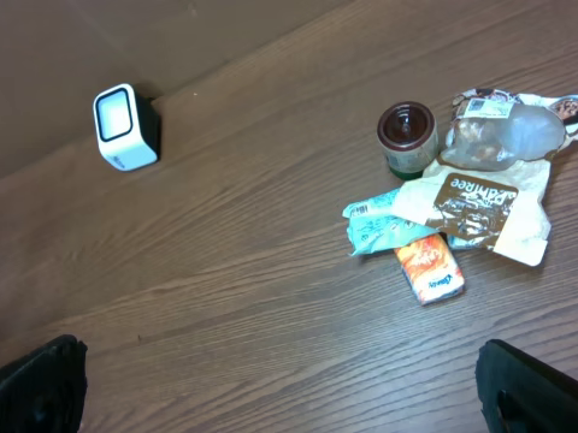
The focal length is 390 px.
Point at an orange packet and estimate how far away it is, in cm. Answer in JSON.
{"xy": [431, 270], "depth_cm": 42.9}
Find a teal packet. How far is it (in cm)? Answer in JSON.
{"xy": [381, 232], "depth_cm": 45.4}
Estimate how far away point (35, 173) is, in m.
0.827
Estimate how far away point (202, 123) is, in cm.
68.4
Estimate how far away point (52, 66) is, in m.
0.663
